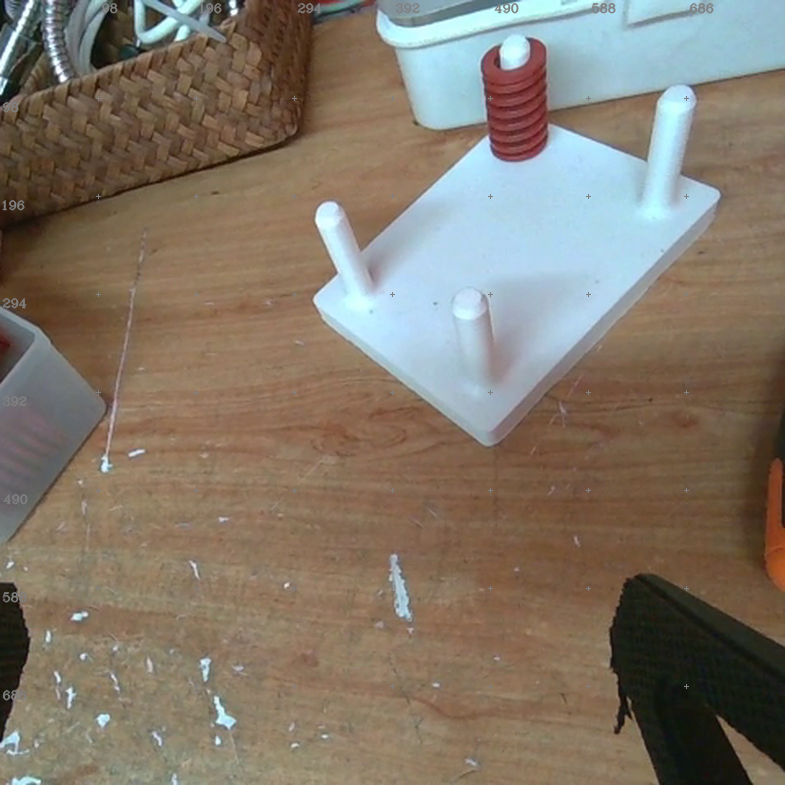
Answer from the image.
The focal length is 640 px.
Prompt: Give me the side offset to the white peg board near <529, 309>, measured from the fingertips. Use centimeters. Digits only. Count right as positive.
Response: 9.4

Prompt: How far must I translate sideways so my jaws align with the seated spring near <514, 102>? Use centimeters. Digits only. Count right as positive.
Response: 9.1

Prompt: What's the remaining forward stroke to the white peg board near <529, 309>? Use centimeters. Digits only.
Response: 20.5

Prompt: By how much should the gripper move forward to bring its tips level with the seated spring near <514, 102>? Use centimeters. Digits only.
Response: 26.3

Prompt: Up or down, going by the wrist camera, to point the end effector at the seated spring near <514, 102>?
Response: up

